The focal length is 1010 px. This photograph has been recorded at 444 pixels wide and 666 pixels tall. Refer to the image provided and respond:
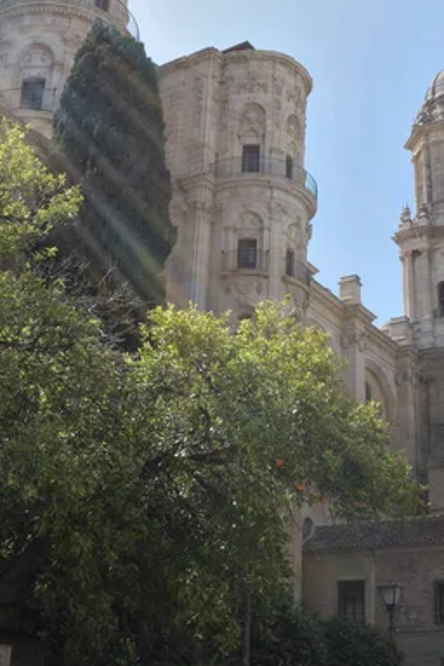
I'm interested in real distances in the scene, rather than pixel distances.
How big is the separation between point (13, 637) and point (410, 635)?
11.4m

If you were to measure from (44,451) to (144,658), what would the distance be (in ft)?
31.7

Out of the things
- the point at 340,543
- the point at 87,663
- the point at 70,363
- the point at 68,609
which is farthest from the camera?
the point at 340,543

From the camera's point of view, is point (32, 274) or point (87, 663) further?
point (87, 663)

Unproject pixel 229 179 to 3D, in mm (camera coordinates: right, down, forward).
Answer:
(253, -5025, 32817)

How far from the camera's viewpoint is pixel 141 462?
481 inches

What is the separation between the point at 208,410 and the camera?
12770 millimetres

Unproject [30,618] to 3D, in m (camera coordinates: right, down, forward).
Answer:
(-3.54, 5.26, 19.16)

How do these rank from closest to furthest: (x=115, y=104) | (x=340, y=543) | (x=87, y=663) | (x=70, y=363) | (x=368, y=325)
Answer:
(x=70, y=363), (x=87, y=663), (x=115, y=104), (x=340, y=543), (x=368, y=325)

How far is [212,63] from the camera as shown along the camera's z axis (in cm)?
3484

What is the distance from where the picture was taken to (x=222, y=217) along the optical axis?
3253 cm

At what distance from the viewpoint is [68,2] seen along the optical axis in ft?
104

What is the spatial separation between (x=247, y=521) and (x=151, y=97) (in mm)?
15864

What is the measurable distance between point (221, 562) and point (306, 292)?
804 inches

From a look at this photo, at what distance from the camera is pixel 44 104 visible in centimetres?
3063

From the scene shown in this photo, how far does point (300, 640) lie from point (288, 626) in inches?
15.5

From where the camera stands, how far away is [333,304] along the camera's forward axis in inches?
1599

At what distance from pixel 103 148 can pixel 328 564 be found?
13.7 m

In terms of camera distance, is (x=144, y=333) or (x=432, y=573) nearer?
(x=144, y=333)

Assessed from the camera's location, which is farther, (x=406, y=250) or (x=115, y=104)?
(x=406, y=250)

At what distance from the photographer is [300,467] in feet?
46.0

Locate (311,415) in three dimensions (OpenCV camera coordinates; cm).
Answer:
(127, 116, 1435)

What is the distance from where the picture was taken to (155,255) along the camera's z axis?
24.6m
